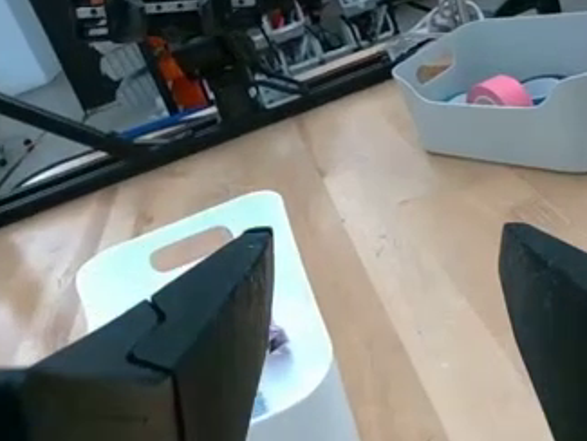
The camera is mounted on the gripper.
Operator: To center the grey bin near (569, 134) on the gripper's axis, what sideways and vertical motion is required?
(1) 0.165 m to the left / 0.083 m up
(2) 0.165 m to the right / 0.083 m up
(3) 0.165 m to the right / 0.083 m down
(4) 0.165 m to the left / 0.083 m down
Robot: 3
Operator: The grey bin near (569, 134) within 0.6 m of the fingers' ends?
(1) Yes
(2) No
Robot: 1
